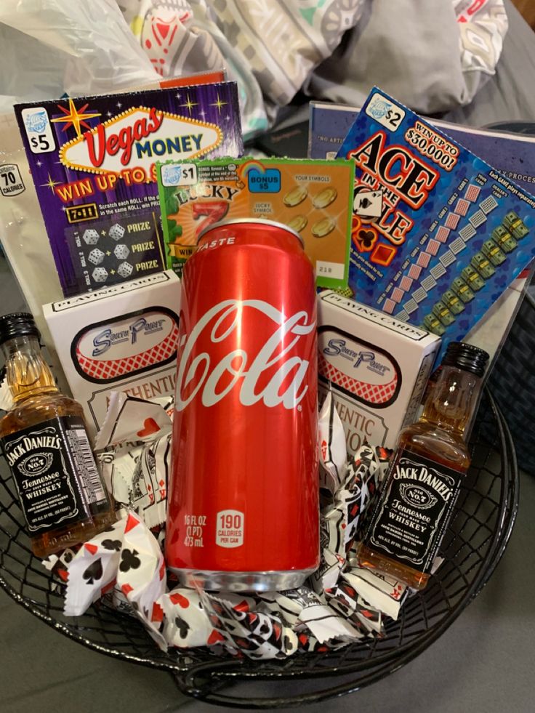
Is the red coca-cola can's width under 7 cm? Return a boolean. True
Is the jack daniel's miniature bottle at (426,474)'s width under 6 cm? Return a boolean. True
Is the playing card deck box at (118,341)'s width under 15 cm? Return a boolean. True
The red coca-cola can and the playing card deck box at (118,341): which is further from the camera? playing card deck box
